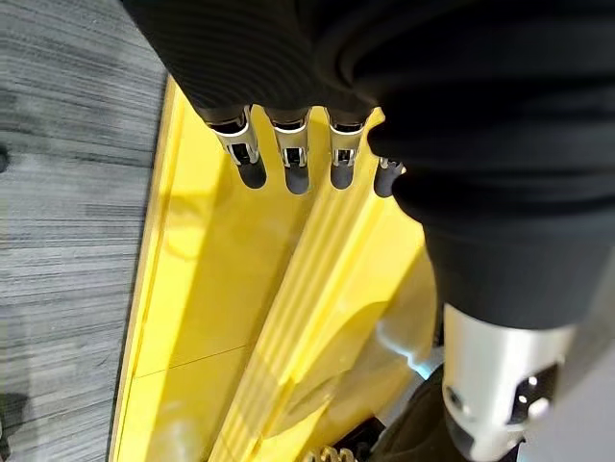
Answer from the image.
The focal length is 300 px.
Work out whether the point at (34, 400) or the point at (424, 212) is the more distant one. the point at (34, 400)
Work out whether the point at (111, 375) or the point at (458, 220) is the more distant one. the point at (111, 375)
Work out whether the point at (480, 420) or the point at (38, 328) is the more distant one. the point at (38, 328)
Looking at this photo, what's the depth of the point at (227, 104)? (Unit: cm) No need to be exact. roughly 9 centimetres
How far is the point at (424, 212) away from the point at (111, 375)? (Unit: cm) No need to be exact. roughly 103 centimetres
